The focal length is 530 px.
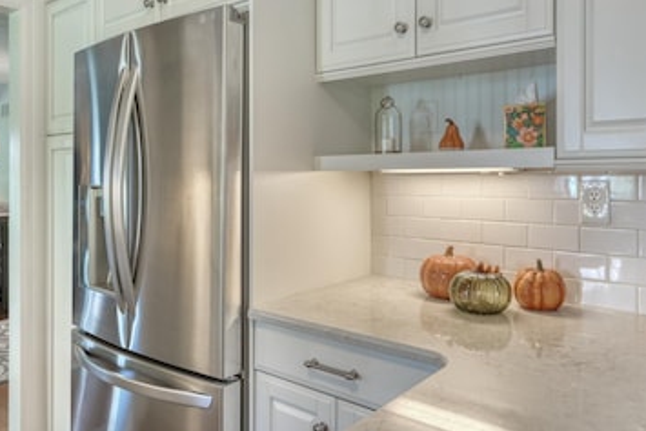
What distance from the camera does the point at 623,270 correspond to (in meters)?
1.56

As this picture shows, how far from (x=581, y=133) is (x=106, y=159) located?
1504 millimetres

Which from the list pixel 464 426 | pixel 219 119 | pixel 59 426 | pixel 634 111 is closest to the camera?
pixel 464 426

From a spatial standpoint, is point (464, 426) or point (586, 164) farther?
point (586, 164)

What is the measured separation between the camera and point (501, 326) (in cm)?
144

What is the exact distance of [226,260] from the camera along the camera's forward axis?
1.57 meters

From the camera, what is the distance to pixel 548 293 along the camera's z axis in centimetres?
154

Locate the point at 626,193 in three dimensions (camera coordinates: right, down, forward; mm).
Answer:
(896, -68, 1545)

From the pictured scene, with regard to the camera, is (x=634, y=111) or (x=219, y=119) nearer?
(x=634, y=111)

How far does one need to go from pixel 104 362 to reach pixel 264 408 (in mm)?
674

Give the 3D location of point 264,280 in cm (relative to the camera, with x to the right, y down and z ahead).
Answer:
(-18, 20, 166)

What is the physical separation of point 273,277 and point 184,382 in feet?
1.37

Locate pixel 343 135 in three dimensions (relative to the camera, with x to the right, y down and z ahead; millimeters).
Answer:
(75, -302, 1943)

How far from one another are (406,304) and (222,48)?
37.9 inches

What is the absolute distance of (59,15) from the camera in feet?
7.68

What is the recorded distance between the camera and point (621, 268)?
1.57 meters

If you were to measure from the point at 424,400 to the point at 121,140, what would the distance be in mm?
1314

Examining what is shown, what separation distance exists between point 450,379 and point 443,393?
75mm

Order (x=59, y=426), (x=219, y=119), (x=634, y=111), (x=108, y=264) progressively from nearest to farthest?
1. (x=634, y=111)
2. (x=219, y=119)
3. (x=108, y=264)
4. (x=59, y=426)

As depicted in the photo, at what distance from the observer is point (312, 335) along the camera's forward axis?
4.96ft

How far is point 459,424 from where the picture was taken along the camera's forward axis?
86 centimetres

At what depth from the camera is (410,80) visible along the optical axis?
1.90m

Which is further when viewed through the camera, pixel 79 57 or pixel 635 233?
pixel 79 57
